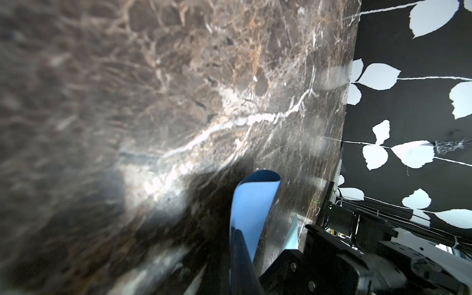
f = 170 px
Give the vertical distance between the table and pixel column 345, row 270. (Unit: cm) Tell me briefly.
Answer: It's 6.2 cm up.
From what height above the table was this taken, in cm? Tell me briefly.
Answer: The camera is at 5.5 cm.
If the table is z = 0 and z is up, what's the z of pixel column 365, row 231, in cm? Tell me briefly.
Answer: Its height is 9.5 cm.
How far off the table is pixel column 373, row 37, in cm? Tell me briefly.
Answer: It's 3.4 cm up.
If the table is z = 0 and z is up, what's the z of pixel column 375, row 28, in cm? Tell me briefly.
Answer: It's 3.4 cm up.
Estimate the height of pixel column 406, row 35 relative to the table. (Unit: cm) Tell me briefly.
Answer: It's 10.4 cm up.
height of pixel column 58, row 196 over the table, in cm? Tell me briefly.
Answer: Its height is 0.0 cm.
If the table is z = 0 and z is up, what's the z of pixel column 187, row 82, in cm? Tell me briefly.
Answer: It's 0.0 cm up.
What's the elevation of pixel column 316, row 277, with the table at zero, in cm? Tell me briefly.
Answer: It's 4.4 cm up.
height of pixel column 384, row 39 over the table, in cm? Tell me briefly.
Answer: Its height is 6.0 cm.
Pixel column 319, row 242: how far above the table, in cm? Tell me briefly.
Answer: Its height is 4.0 cm.
